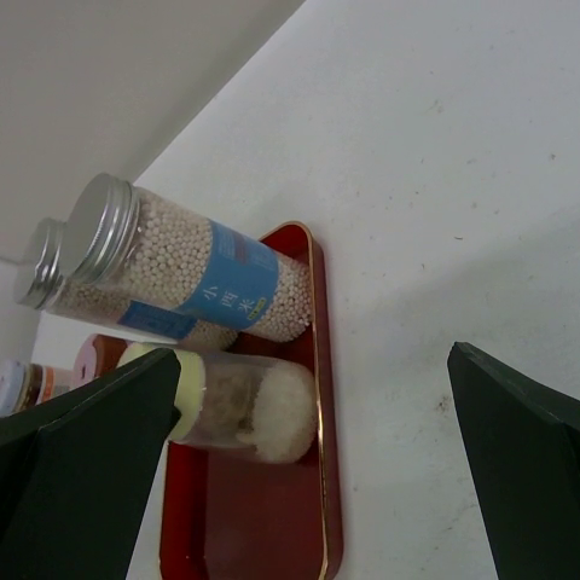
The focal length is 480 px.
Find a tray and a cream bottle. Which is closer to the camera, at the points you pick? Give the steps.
Tray: at (254, 520), depth ~ 30.7 cm
Cream bottle: at (242, 405), depth ~ 25.9 cm
Comparison: 25.9 < 30.7
Closer to the camera: cream bottle
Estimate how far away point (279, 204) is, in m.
0.397
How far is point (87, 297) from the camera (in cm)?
29.9
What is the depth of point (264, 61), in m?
0.501
